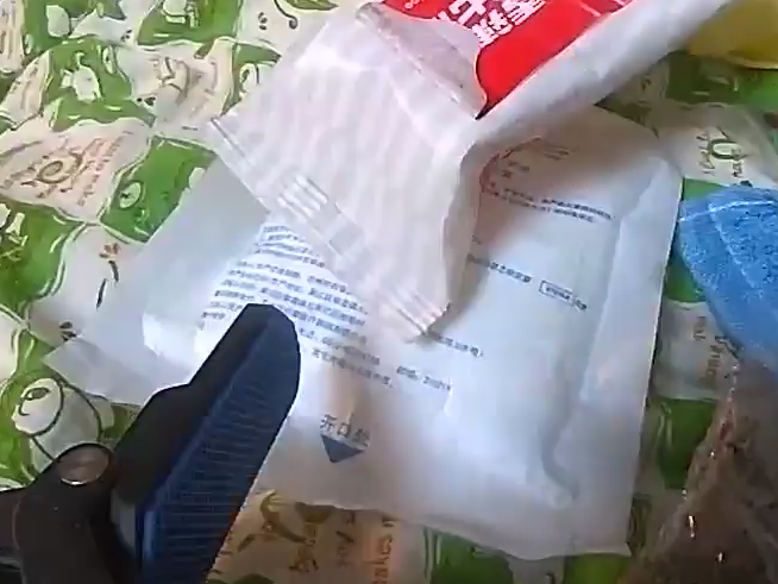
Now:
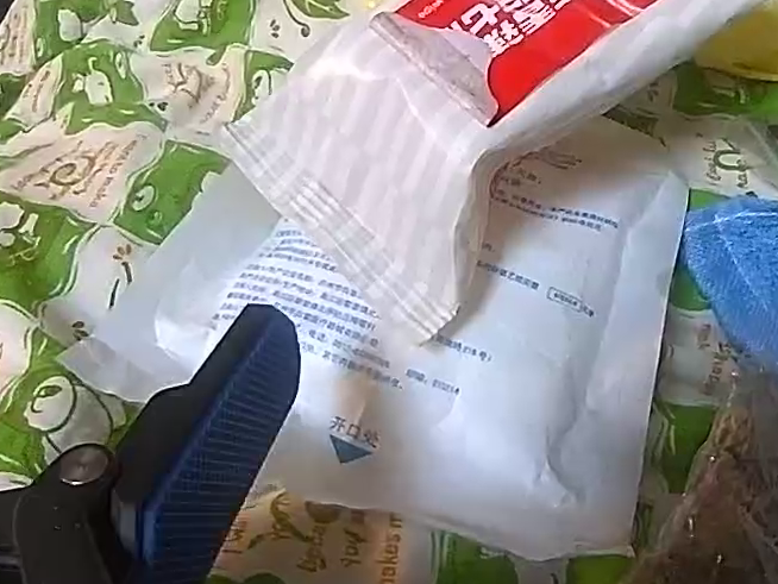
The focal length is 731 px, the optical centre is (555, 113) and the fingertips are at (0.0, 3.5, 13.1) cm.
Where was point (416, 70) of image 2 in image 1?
[404, 62]
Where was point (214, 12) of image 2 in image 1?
[202, 5]
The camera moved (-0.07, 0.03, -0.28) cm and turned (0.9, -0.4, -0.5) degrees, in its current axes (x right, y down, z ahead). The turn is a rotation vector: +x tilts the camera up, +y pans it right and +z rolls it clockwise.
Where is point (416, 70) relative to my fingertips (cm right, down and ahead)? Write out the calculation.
Match in image 1: (404, 62)
Lens distortion: small
With the camera's turn undone = (404, 62) rotated by (-0.9, 0.4, 0.5) degrees = (410, 72)
Shift in x = 410 - 416 = -6 px, too small to triangulate
Depth by eye ≈ 15.4 cm
Right of the camera = (x - centre x) × depth / focal length = (416 - 555) × 15.4 / 731 = -2.9 cm
Down from the camera = (y - centre y) × depth / focal length = (70 - 113) × 15.4 / 731 = -0.9 cm
From the fingertips = (right, down, depth) - fingertips = (-2.9, -0.9, 15.4) - (0.0, 3.5, 13.1) = (-2.9, -4.4, 2.3) cm
Between the fingers? no
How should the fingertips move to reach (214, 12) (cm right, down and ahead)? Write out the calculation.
Match in image 1: (202, 5)
Lens distortion: too large to triangulate
Depth by eye ≈ 21.6 cm
Right of the camera ≈ -11.0 cm
Down from the camera ≈ -3.3 cm
From the fingertips = (right, down, depth) - fingertips = (-11.0, -3.3, 21.6) - (0.0, 3.5, 13.1) = (-11.0, -6.8, 8.5) cm
Between the fingers? no
